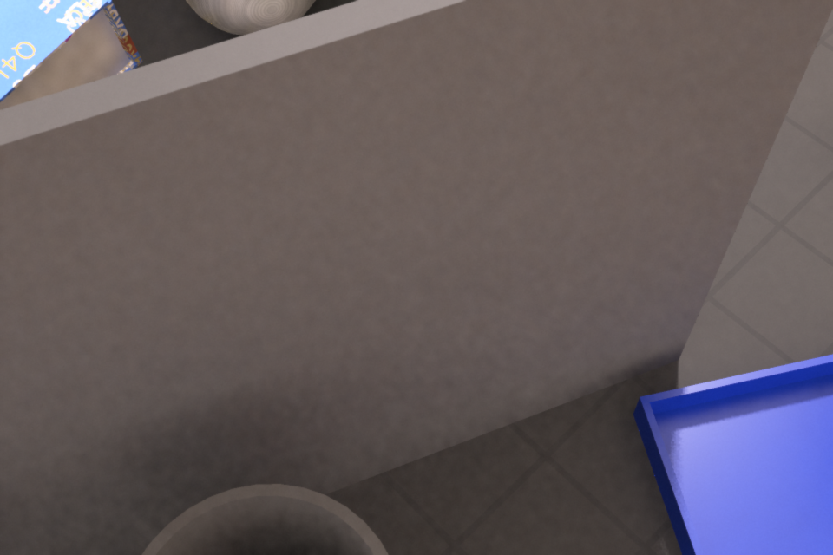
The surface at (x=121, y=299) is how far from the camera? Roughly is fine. About 22 centimeters
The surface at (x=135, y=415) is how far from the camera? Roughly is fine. About 27 centimeters
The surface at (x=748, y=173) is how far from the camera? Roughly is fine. About 28 centimeters
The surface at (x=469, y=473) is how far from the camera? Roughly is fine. About 37 centimeters
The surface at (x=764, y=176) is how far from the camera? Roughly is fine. About 43 centimeters
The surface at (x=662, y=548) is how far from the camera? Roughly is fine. About 35 centimeters
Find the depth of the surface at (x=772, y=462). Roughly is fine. About 36 centimeters
